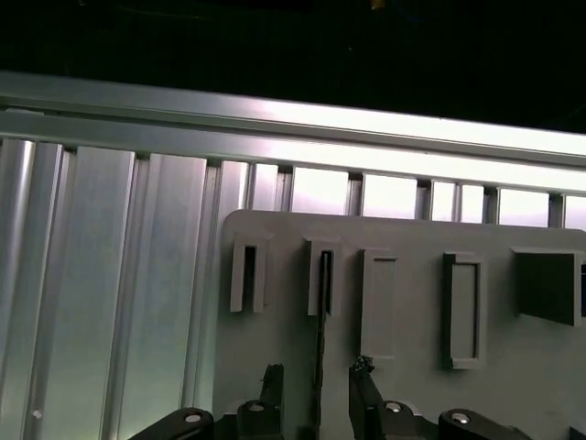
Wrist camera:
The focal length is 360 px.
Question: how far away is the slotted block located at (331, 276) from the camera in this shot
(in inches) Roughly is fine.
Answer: That's 7 in.

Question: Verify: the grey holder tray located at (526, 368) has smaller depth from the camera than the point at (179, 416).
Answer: no

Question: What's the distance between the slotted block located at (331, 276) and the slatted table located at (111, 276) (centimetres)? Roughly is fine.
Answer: 12 cm or so.

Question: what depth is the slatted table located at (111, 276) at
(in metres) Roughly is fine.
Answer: That's 0.19 m.

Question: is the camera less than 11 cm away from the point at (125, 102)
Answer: no

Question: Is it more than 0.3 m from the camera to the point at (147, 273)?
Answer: no

